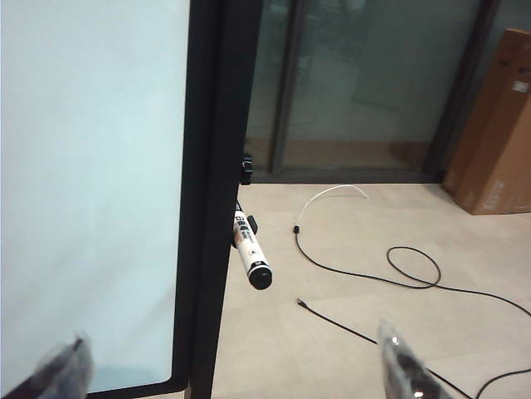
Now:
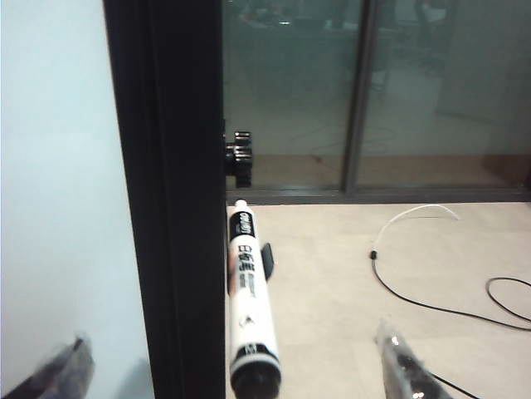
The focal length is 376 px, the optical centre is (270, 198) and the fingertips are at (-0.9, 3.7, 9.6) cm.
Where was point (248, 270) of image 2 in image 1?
[246, 229]
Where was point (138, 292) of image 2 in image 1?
[176, 245]
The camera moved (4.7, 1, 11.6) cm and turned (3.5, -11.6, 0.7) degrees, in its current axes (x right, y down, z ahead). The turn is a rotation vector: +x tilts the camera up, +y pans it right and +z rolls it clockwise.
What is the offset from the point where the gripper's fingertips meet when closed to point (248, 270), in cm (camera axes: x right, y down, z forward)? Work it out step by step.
Same point in image 1: (246, 229)
Lens distortion: small
With the camera's turn undone = (246, 229) rotated by (-3.5, 11.6, -0.7) degrees = (323, 253)
Shift in x = 323 - 248 = 75 px
Pixels from centre = 323 - 270 = 53 px
Depth = (focal length * move right - pixels from centre * move ahead) / shift = (376 * 4.7 - 53 * 11.6) / 75 = (1767.2 - 614.8) / 75 = 1152.4 / 75 = 15.4 cm
Right of the camera = (x - centre x) * depth / focal length = (248 - 270) * 15.4 / 376 = -0.9 cm
Down from the camera = (y - centre y) * depth / focal length = (270 - 198) * 15.4 / 376 = 2.9 cm
Offset = (right, down, depth) - fingertips = (-0.9, 2.9, 15.4) - (-0.9, 3.7, 9.6) = (0.0, -0.8, 5.8) cm
Between the fingers? no
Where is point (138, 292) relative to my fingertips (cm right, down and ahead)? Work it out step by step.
Same point in image 1: (176, 245)
Lens distortion: small
With the camera's turn undone = (176, 245) rotated by (-3.5, 11.6, -0.7) degrees = (254, 268)
Shift in x = 254 - 138 = 116 px
Pixels from centre = 254 - 270 = -16 px
Depth = (focal length * move right - pixels from centre * move ahead) / shift = (376 * 4.7 - (-16) * 11.6) / 116 = (1767.2 - (-185.6)) / 116 = 1952.8 / 116 = 16.8 cm
Right of the camera = (x - centre x) * depth / focal length = (138 - 270) * 16.8 / 376 = -5.9 cm
Down from the camera = (y - centre y) * depth / focal length = (292 - 198) * 16.8 / 376 = 4.2 cm
Offset = (right, down, depth) - fingertips = (-5.9, 4.2, 16.8) - (-0.9, 3.7, 9.6) = (-5.0, 0.5, 7.2) cm
Between the fingers? no
